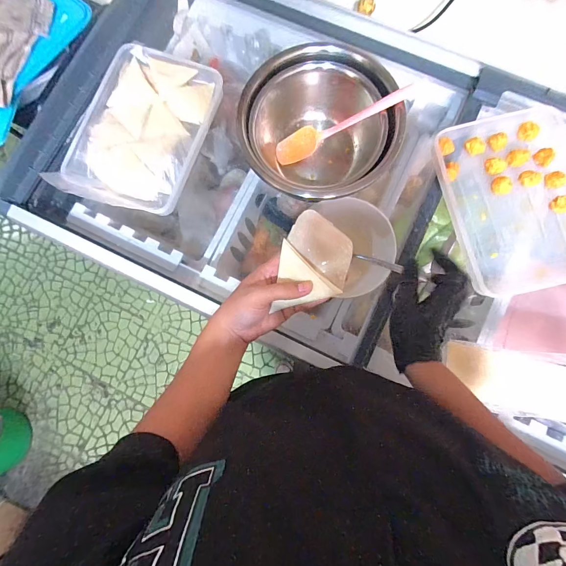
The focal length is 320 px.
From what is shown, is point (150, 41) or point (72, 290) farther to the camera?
point (72, 290)

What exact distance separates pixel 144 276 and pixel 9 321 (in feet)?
3.917

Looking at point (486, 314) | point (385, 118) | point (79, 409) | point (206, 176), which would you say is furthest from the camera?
point (79, 409)

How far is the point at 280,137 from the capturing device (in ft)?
1.939

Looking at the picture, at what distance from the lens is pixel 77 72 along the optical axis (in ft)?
1.952

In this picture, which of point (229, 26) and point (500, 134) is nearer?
point (500, 134)

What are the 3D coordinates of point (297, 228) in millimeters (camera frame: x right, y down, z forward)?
(18, -66, 388)

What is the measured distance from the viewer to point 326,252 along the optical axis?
15.02 inches

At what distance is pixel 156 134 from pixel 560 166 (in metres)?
0.692

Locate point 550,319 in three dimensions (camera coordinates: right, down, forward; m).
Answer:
(0.544, 0.074, 0.657)

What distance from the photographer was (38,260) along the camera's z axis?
4.559 ft

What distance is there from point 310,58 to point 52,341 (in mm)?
1460

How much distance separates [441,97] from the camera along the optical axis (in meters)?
0.621

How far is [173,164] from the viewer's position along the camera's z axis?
1.867ft

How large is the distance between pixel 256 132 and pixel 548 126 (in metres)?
0.490

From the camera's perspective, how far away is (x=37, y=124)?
1.894 feet

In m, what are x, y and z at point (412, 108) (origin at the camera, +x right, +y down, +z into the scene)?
(0.259, -0.347, 0.643)

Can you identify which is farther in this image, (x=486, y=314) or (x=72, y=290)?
(x=72, y=290)

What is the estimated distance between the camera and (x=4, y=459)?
1.259 metres

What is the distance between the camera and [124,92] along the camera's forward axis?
59.9 cm

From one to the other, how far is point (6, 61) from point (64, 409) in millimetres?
1206

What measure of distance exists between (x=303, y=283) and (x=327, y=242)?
59 mm

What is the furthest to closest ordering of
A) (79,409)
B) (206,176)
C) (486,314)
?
(79,409) → (206,176) → (486,314)
